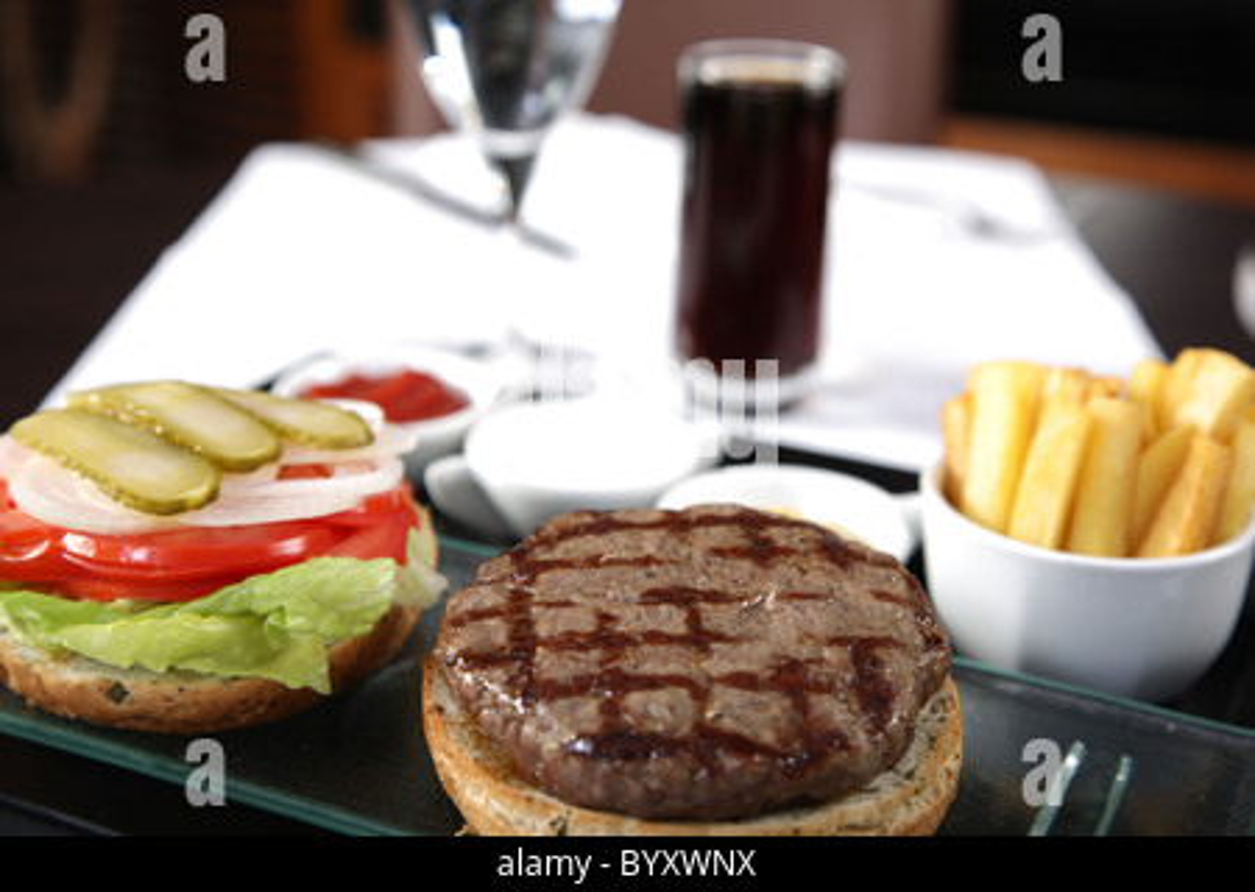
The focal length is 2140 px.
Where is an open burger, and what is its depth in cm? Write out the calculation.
Pixel: (693, 684)
Opposite edges: (425, 673), (955, 689)
Span in pixels = sqrt((955 - 425)**2 + (689 - 673)**2) = 530 px
Actual span ~ 12.3 cm
Distance = focal length * actual span / span in pixels = 2140 * 12.3 / 530 = 49.7 cm
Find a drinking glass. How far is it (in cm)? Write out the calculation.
Pixel: (754, 210)
Opposite edges: (748, 400), (762, 40)
Span in pixels = sqrt((762 - 748)**2 + (400 - 40)**2) = 360 px
Actual span ~ 12.2 cm
Distance = focal length * actual span / span in pixels = 2140 * 12.2 / 360 = 72.5 cm
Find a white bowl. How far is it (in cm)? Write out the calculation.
Pixel: (567, 461)
Opposite edges: (425, 480), (715, 439)
Span in pixels = sqrt((715 - 425)**2 + (480 - 439)**2) = 293 px
Actual span ~ 8.9 cm
Distance = focal length * actual span / span in pixels = 2140 * 8.9 / 293 = 65.0 cm
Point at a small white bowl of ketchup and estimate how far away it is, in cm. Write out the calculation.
Pixel: (405, 394)
Opposite edges: (280, 377), (497, 400)
Span in pixels = sqrt((497 - 280)**2 + (400 - 377)**2) = 218 px
Actual span ~ 7.0 cm
Distance = focal length * actual span / span in pixels = 2140 * 7.0 / 218 = 68.7 cm
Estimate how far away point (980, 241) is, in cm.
90.0
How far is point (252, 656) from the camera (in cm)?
53.1
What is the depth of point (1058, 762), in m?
0.522
